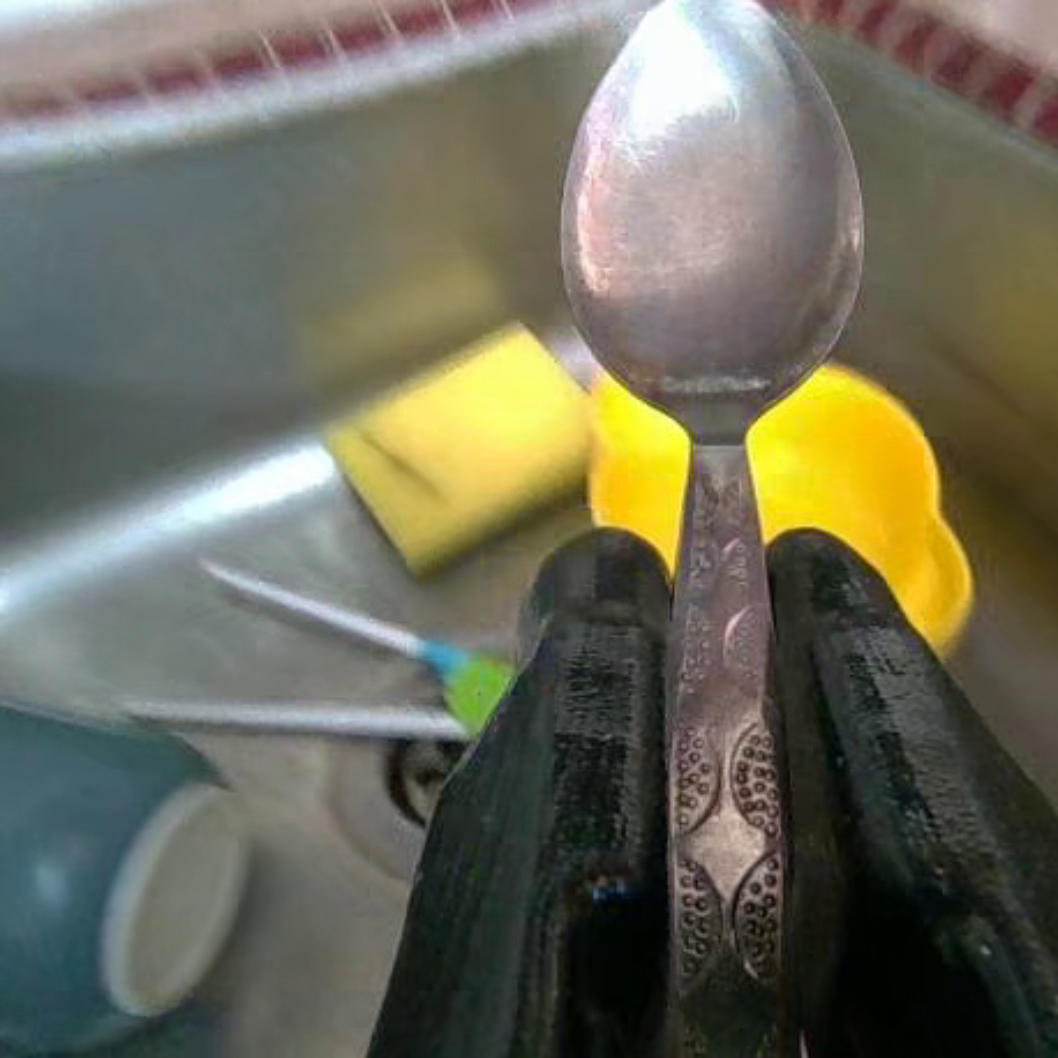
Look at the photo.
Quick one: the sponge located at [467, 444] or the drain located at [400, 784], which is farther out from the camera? The sponge is farther.
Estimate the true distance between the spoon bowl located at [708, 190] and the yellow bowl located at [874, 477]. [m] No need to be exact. approx 0.19 meters
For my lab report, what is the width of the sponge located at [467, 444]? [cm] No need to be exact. 9 centimeters or so.
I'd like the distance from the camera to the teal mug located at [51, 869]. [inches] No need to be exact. Close to 8 inches.
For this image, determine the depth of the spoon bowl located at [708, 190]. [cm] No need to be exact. I'd say 11 centimeters.
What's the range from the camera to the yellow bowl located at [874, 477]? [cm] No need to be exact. Roughly 29 centimeters.
